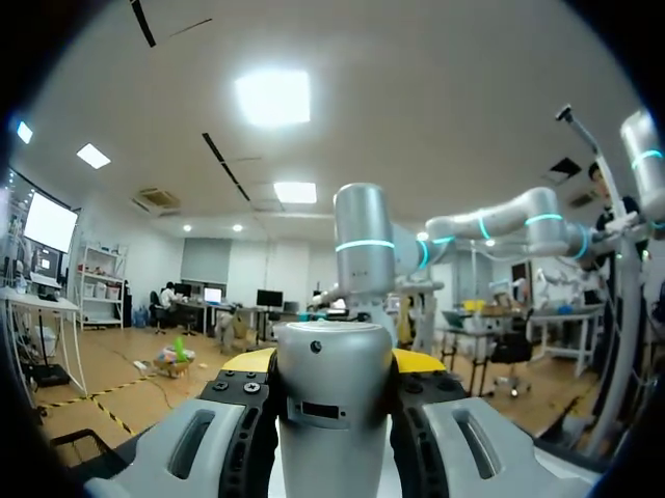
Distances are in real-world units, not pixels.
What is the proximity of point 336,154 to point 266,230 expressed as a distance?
2.801 metres

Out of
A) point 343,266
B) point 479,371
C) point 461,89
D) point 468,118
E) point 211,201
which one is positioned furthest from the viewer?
point 211,201

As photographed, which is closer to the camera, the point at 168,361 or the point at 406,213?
the point at 168,361

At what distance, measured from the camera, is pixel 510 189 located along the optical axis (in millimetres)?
2562

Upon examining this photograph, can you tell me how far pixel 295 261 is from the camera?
4.881 metres

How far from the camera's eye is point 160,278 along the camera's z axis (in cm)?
402.4

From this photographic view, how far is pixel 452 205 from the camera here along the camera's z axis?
3.385 m

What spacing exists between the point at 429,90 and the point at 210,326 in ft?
18.469

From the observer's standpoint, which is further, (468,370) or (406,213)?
(406,213)

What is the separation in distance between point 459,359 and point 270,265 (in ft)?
13.864

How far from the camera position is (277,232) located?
185.80 inches

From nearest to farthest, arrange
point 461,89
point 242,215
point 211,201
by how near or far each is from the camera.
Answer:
point 461,89 → point 211,201 → point 242,215

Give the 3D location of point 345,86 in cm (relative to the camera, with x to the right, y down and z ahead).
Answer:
(6.4, -141.3, 142.6)

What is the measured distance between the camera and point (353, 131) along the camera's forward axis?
1.986 meters

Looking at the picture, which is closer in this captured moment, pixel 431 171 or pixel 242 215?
pixel 431 171

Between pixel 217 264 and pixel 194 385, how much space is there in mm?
3450

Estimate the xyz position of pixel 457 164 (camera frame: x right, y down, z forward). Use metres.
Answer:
(1.512, -1.165, 2.307)

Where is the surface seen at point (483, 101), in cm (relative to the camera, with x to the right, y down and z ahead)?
(131.4, -140.4, 127.3)

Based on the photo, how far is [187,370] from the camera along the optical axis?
6.397ft

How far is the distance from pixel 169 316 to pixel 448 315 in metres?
5.298

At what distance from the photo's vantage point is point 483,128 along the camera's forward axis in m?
1.605

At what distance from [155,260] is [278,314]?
3.313m

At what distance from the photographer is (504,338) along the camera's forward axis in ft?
5.742
